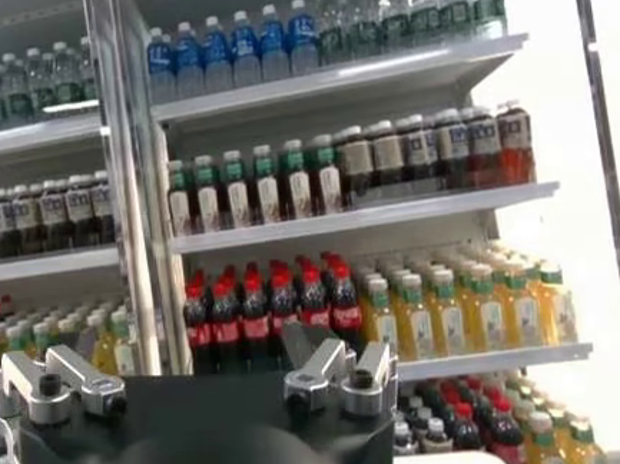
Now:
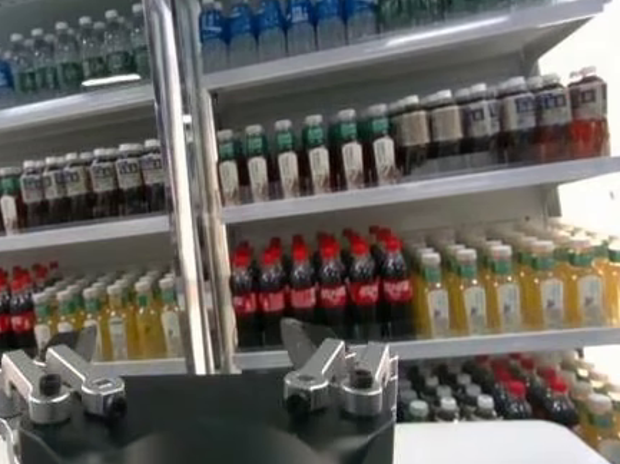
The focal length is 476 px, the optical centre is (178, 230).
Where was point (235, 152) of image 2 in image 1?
[186, 182]
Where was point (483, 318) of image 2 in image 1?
[429, 342]
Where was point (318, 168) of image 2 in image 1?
[267, 197]
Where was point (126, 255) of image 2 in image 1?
[78, 288]
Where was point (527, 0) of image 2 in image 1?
[455, 37]
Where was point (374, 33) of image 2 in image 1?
[316, 66]
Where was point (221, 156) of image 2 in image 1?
[172, 187]
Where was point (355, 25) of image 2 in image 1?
[299, 58]
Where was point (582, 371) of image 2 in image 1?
[525, 389]
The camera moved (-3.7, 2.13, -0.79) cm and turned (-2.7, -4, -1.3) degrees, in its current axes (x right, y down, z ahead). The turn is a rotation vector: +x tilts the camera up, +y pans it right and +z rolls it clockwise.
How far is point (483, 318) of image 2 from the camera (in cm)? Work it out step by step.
In image 1: (429, 342)
Lens distortion: small
Corrected for the turn = (429, 342) rotated by (2.7, 4, 1.3) degrees = (468, 329)
Disparity in x = 468 - 483 = -15 px
Pixels from centre = 468 - 178 = 290 px
Depth = (focal length * move right - pixels from centre * move ahead) / disparity = (476 * (-3.7) - 290 * (-0.79)) / (-15) = (-1761.2 - (-229.1)) / (-15) = -1532.1 / (-15) = 102.1 cm
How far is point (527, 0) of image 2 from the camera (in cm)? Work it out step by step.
In image 1: (455, 37)
Lens distortion: small
Corrected for the turn = (455, 37) rotated by (2.7, 4, 1.3) degrees = (513, 8)
Disparity in x = 513 - 527 = -14 px
Pixels from centre = 513 - 178 = 335 px
Depth = (focal length * move right - pixels from centre * move ahead) / disparity = (476 * (-3.7) - 335 * (-0.79)) / (-14) = (-1761.2 - (-264.65)) / (-14) = -1496.55 / (-14) = 106.9 cm
